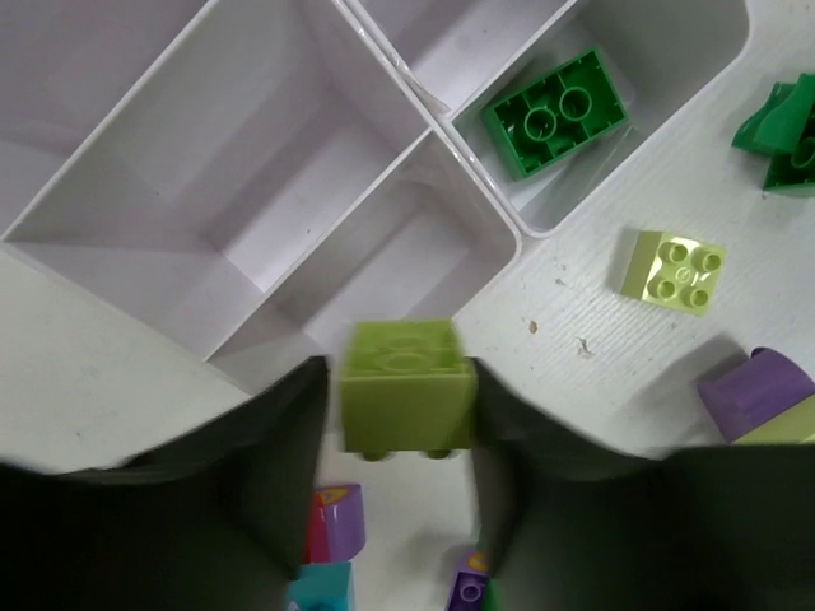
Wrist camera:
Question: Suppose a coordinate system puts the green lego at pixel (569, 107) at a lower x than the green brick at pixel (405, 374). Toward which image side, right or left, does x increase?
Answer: left

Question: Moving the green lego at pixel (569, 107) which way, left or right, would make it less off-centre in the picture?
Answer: left

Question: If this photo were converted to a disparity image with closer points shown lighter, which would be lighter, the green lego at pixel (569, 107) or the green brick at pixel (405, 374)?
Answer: the green brick

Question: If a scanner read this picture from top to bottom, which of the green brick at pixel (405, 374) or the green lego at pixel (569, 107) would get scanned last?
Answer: the green brick

